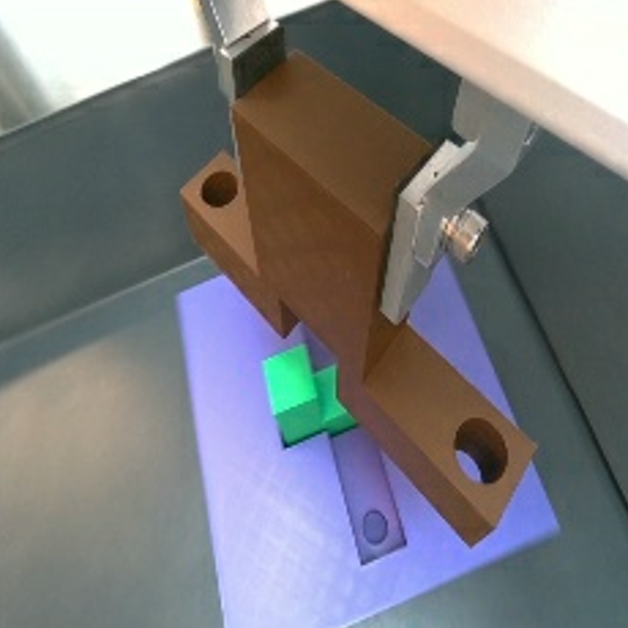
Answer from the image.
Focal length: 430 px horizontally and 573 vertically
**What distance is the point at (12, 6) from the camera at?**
35.0 centimeters

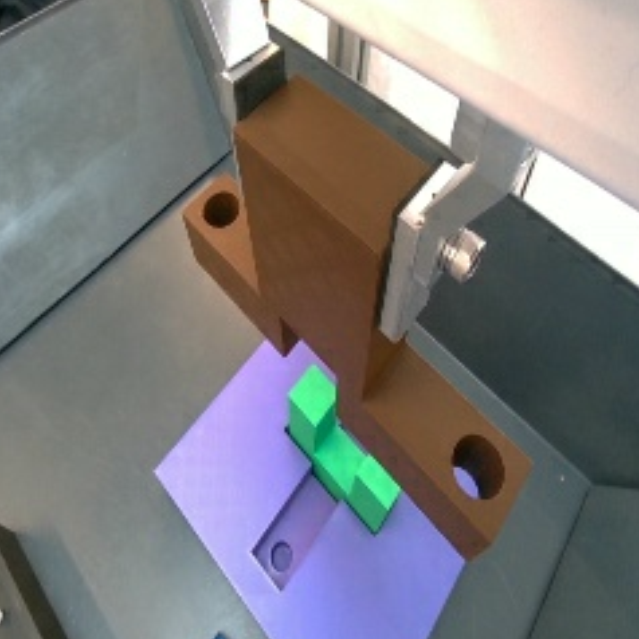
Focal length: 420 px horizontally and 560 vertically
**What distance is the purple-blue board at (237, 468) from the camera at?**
35.9 centimeters

